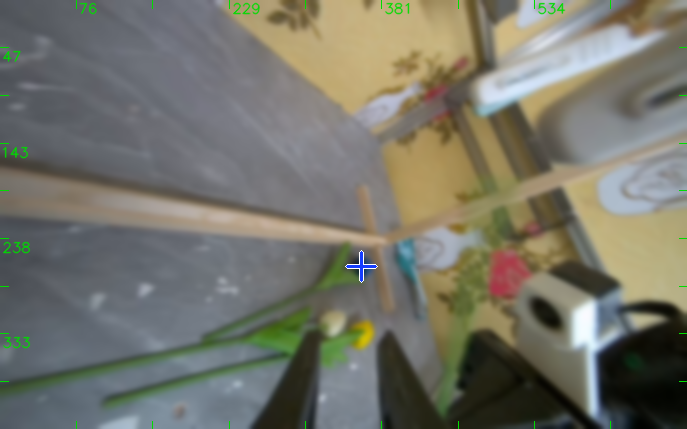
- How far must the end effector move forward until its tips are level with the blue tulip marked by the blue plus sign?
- 30 centimetres
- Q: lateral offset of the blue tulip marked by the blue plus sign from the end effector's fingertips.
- Right: 3 centimetres
